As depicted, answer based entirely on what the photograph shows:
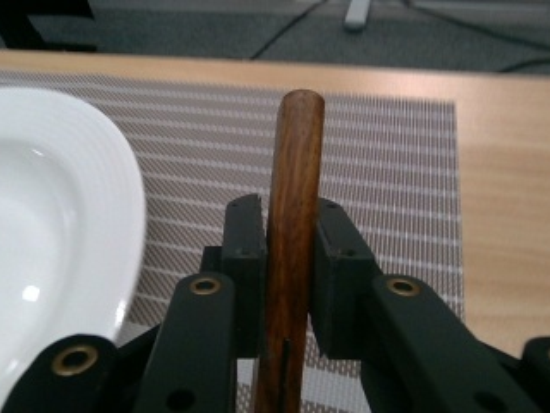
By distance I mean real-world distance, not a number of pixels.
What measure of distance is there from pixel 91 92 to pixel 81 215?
12.0 centimetres

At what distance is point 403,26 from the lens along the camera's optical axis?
4.237ft

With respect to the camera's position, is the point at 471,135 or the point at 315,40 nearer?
the point at 471,135

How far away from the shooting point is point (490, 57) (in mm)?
1178

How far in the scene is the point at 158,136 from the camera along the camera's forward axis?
0.208m

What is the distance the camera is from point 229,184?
0.186 m

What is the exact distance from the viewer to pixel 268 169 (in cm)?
18.9

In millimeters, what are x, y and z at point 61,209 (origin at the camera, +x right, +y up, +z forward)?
(-101, -1, 170)

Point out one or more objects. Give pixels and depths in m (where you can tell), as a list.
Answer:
- striped placemat (384, 172): 0.183 m
- brown wooden handle (296, 198)

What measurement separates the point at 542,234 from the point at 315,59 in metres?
1.186

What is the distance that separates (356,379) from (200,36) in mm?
1453

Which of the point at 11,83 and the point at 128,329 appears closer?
the point at 128,329

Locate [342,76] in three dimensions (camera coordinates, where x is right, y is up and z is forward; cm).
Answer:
(4.0, 7.7, 22.4)

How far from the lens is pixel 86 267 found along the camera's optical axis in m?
0.137

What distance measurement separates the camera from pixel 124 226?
0.456 feet

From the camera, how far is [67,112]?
17.8cm

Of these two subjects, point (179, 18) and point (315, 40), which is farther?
point (179, 18)

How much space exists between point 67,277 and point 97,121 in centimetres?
7.4
